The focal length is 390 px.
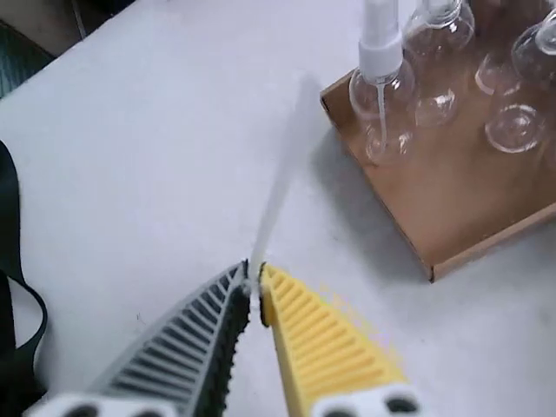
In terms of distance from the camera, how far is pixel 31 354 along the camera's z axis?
36.4 centimetres

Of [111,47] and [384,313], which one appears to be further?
[111,47]

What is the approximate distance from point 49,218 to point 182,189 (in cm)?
16.1

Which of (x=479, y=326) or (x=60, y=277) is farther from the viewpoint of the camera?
(x=60, y=277)

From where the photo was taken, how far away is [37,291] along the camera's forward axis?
39.8 cm

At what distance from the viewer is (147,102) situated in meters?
0.422

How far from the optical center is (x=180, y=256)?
36.1 cm

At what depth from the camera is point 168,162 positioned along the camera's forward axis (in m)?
0.393

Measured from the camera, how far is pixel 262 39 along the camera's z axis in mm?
395

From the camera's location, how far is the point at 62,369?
0.364 metres

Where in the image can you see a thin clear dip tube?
(278, 183)

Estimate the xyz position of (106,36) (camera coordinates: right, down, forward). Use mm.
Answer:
(-206, -206, 471)

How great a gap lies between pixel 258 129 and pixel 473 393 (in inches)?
10.71

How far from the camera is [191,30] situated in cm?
43.0

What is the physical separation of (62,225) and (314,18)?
33.1cm

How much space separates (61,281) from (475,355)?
0.374m

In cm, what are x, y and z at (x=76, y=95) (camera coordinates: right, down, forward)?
(-23.5, -13.1, 45.9)
